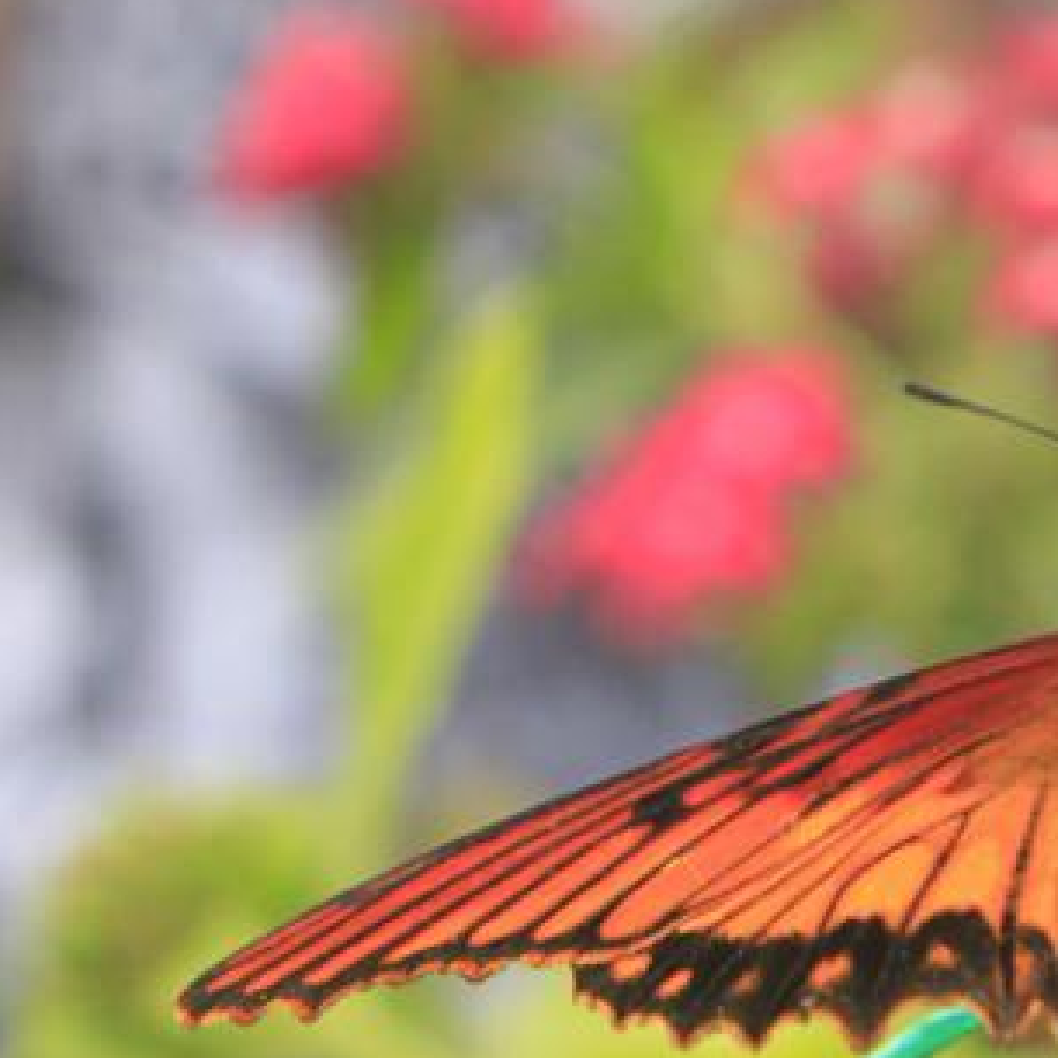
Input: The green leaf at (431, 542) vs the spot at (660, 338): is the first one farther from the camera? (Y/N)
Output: N
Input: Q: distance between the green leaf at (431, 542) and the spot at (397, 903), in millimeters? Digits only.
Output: 69
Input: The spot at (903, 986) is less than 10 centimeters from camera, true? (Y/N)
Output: N
